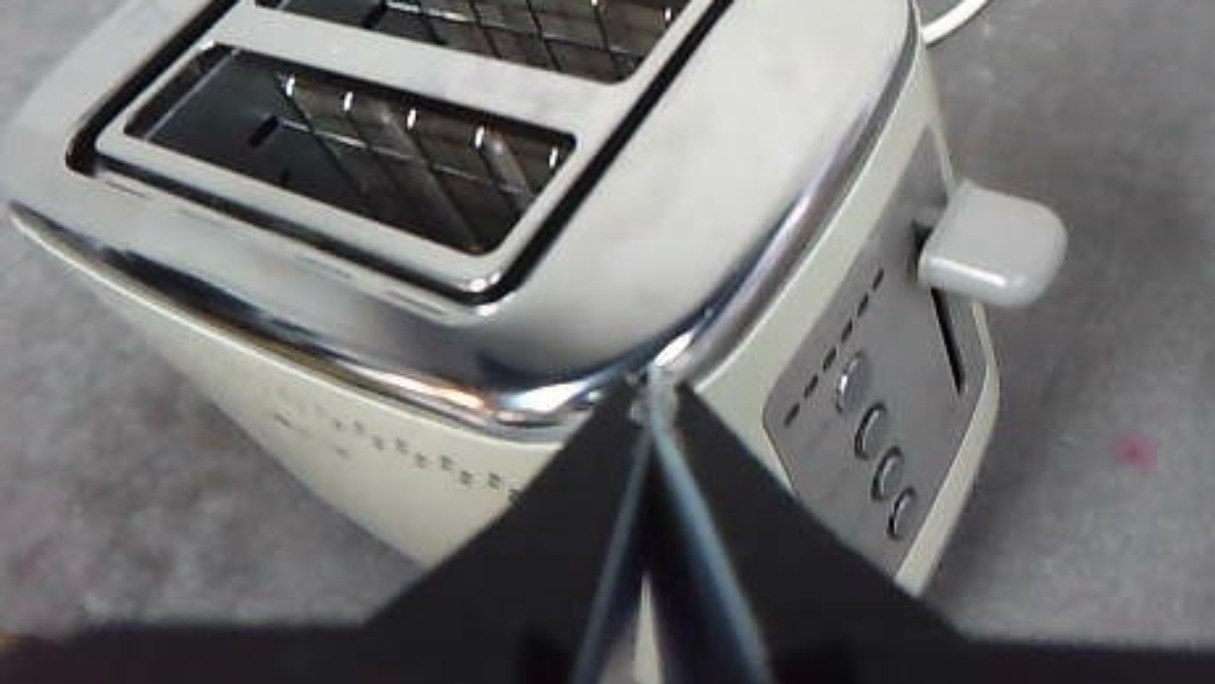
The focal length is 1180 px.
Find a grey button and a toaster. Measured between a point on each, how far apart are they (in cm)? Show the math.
Grey button: at (890, 477), depth ≈ 29.3 cm
Toaster: at (437, 161), depth ≈ 31.7 cm
Offset across the image ≈ 14.1 cm
Depth offset = 31.7 - 29.3 = 2.4 cm
Distance = √(offset across the image² + depth offset²) = √(14.1² + 2.4²) = 14.3 cm
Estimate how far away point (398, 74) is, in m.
0.298
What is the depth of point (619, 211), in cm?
24.3
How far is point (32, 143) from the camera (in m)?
0.333
